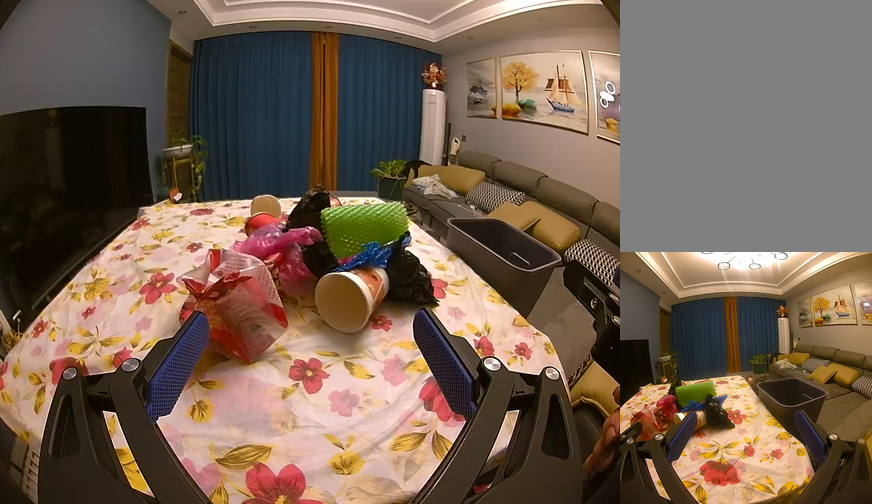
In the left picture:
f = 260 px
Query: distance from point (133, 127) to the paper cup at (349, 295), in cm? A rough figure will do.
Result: Somewhere around 192 centimetres.
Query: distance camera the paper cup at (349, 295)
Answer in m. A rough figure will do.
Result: 0.27 metres, roughly.
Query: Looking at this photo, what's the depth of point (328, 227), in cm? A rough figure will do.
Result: That's 33 centimetres.
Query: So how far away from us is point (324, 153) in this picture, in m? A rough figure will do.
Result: It's about 3.24 metres away.
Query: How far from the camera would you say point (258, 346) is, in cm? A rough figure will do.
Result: It's roughly 25 centimetres from the lens.
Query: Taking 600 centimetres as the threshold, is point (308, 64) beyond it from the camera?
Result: no
